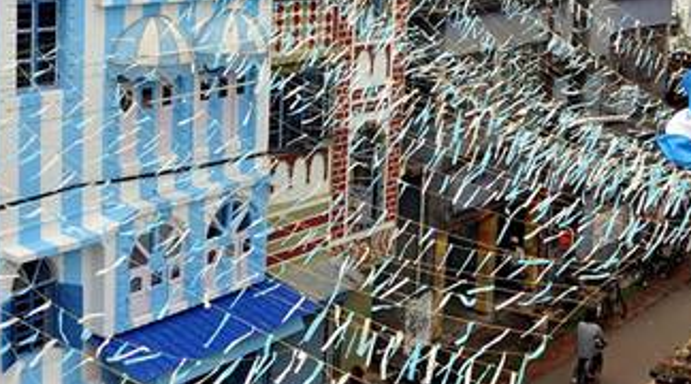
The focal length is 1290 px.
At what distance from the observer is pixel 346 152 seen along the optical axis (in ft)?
60.2

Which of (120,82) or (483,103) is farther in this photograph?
(483,103)

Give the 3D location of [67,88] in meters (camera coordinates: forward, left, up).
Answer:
(13.53, 2.88, 1.08)

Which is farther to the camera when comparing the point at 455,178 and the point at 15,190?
the point at 455,178

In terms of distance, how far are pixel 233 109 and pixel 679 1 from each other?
25.4 m

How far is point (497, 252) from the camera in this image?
71.0 ft

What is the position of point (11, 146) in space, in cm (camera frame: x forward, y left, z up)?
(1302, 330, 47)

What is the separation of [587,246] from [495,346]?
4220 millimetres

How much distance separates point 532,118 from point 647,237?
21.2 feet

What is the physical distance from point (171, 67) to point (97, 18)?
43.4 inches

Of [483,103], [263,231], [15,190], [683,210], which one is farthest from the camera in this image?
[683,210]

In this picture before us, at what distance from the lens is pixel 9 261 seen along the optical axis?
43.2 feet

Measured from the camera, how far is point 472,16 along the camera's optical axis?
20.6 meters

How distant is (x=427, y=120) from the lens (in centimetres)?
1965

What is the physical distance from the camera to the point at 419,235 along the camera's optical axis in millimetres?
20052

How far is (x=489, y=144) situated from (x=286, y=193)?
3833mm

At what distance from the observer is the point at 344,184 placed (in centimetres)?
1849

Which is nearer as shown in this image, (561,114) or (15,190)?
(15,190)

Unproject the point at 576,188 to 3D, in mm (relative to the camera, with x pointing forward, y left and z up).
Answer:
(21892, -3969, 49)

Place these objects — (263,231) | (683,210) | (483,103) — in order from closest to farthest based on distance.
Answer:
(263,231)
(483,103)
(683,210)

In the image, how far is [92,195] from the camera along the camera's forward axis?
1410 cm

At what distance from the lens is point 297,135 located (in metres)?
17.9

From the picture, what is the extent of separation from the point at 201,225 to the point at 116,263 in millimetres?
1677
